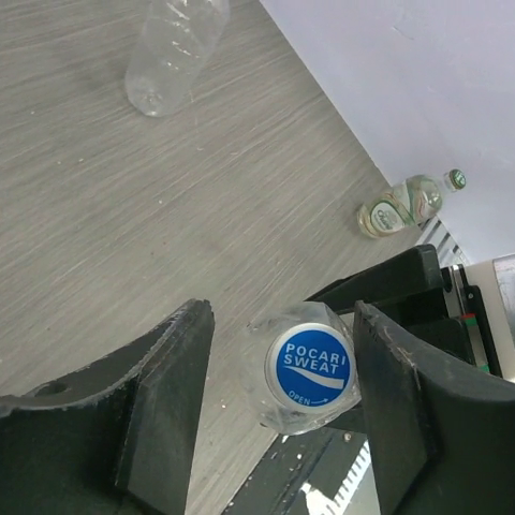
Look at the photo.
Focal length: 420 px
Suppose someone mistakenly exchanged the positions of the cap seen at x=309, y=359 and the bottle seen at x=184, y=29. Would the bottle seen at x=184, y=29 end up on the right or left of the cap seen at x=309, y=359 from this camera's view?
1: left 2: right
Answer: 2
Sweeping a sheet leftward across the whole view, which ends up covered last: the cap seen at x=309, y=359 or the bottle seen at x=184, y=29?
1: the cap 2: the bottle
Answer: 2
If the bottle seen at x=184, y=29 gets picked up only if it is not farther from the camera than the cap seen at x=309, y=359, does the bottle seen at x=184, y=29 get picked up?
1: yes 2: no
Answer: 2
